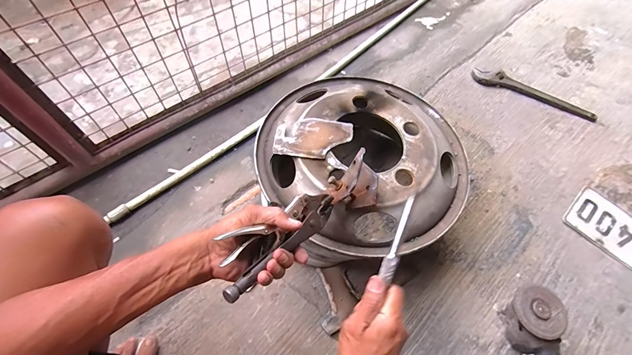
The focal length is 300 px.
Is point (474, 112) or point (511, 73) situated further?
point (511, 73)

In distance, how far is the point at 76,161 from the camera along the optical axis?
74.2 centimetres

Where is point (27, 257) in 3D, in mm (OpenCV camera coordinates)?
(-304, 84, 316)

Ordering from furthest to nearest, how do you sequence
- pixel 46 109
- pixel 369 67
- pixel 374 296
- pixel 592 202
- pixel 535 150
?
pixel 369 67 > pixel 535 150 > pixel 592 202 > pixel 46 109 > pixel 374 296

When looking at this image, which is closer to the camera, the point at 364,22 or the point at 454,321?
the point at 454,321

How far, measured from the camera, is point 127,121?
87.3cm

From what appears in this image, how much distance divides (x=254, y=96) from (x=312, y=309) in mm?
641

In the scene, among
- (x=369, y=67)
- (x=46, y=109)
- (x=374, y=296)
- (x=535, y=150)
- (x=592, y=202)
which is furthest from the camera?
(x=369, y=67)

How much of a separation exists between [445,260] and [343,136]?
15.09 inches

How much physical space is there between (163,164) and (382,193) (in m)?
0.60

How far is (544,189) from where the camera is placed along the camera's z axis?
2.648 ft

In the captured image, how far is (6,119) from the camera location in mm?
599

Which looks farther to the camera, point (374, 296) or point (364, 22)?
point (364, 22)

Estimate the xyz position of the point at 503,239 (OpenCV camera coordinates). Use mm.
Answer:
(453, 151, 725)

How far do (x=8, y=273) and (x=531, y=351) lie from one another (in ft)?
2.55

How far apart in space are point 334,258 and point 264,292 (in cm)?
17.3

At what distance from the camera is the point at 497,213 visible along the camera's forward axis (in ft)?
2.50

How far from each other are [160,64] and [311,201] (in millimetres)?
831

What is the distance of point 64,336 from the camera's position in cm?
28.1

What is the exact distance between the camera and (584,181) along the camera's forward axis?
0.82 m

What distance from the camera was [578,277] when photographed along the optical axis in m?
0.69

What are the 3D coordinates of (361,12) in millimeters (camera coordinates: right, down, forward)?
(168, -604, 1097)

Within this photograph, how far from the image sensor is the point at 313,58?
103.4 cm
